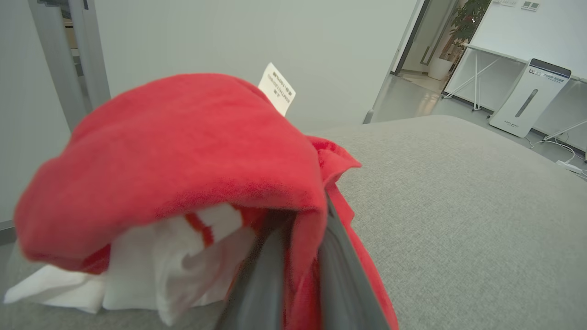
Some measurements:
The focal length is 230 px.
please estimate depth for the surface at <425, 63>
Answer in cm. 370.7 centimeters
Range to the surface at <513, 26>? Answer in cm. 216.7 centimeters
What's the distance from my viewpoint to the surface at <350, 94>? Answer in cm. 81.8 centimeters
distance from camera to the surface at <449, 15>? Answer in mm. 3315 millimeters
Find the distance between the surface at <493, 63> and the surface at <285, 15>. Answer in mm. 2970 millimeters
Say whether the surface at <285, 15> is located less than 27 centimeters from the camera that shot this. No
